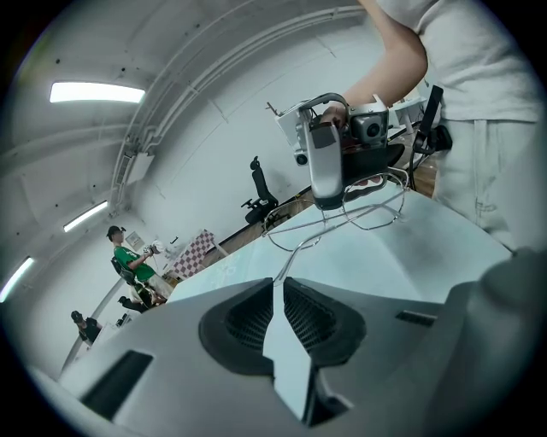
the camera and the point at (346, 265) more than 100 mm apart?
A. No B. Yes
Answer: B
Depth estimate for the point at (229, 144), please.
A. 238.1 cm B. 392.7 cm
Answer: A
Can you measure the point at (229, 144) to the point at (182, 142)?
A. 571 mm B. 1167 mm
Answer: B
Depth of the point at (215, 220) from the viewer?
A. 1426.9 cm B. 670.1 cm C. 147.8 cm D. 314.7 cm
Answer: D
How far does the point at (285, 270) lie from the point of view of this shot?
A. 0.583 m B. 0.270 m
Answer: B
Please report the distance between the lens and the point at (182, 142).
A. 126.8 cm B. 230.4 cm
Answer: B
